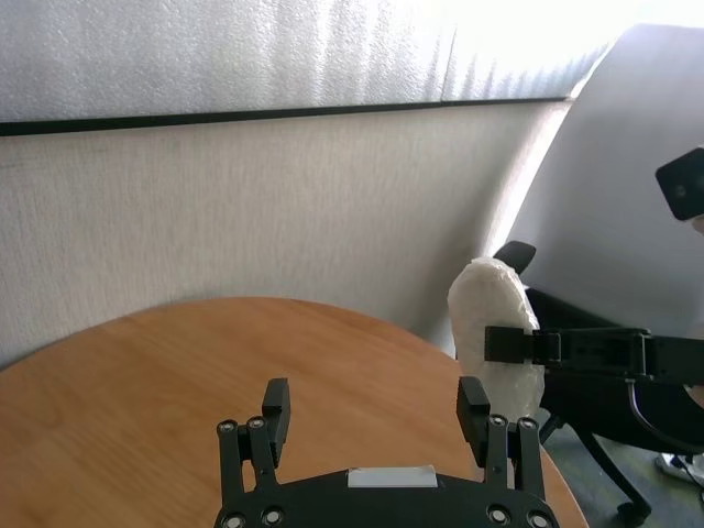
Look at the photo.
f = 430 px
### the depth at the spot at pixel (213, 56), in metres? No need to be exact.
about 0.47 metres

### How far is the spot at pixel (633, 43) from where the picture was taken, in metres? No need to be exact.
about 1.14 metres

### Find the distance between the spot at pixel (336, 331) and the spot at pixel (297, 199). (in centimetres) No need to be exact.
about 23 centimetres

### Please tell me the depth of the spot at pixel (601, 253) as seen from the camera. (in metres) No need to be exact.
about 1.22 metres

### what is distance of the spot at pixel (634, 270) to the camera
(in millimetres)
about 1188 millimetres

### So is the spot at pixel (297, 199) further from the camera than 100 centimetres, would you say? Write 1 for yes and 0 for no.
0

